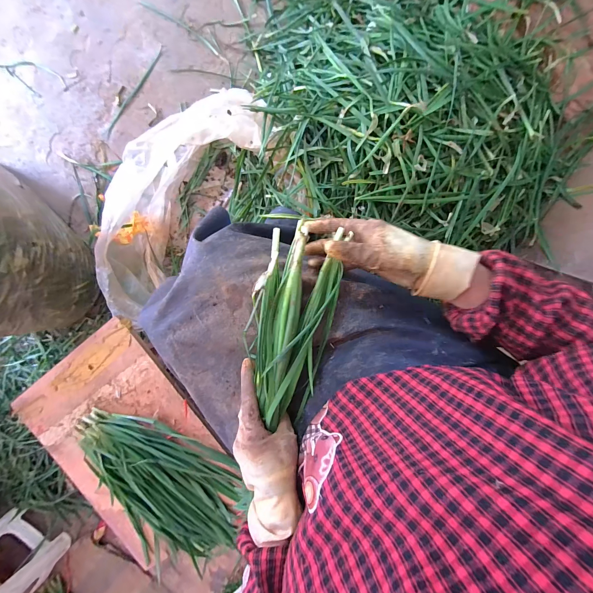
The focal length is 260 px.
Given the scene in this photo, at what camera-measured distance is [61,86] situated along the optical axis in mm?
738

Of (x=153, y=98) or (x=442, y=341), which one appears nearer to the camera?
(x=442, y=341)

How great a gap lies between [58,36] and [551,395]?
1.269 metres

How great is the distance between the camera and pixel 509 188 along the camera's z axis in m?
0.542

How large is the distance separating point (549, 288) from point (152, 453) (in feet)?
2.287

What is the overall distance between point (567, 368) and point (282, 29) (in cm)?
87.7

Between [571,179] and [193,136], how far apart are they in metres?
0.896

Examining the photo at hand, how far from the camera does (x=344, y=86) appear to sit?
54.0 centimetres

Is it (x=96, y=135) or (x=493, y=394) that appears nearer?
(x=493, y=394)

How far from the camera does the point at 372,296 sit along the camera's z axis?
0.360 metres

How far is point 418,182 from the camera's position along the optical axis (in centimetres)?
51.7

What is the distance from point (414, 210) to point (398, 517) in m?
0.530

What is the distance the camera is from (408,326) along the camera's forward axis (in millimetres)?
336

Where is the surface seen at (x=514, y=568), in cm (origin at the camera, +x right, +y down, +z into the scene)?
(12.0, 14.9, 14.5)

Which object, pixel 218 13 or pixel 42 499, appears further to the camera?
pixel 42 499

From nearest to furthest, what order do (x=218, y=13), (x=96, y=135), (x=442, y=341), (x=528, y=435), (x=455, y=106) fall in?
(x=528, y=435) < (x=442, y=341) < (x=455, y=106) < (x=218, y=13) < (x=96, y=135)

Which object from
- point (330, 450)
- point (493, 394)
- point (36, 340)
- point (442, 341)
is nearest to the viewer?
point (493, 394)

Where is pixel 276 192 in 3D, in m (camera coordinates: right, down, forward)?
(-0.046, -0.237, 0.603)

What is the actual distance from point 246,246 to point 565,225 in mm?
705

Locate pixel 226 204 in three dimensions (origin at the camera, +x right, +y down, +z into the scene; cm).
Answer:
(-19.6, -25.9, 74.0)

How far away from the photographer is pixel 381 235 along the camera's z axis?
29.2 centimetres

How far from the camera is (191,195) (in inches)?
29.42

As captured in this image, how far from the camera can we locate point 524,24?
55.3cm
